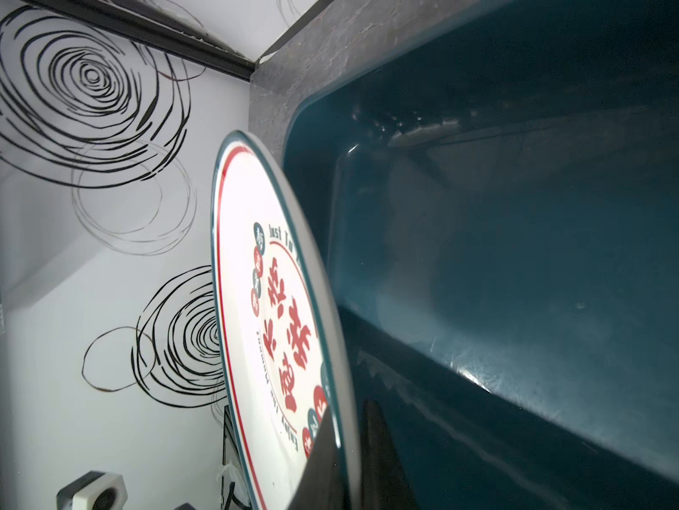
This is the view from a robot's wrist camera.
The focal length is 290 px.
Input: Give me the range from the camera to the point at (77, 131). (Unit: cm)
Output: It's roughly 50.0 cm from the lens.
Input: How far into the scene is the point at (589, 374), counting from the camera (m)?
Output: 0.145 m or so.
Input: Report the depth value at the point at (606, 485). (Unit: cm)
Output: Somewhere near 14.0 cm.
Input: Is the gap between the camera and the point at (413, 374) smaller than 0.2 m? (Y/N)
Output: N.
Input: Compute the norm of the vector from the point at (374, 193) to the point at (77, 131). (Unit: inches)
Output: About 21.7 in, straight-line.
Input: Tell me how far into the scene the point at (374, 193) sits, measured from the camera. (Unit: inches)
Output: 10.6 in, roughly.
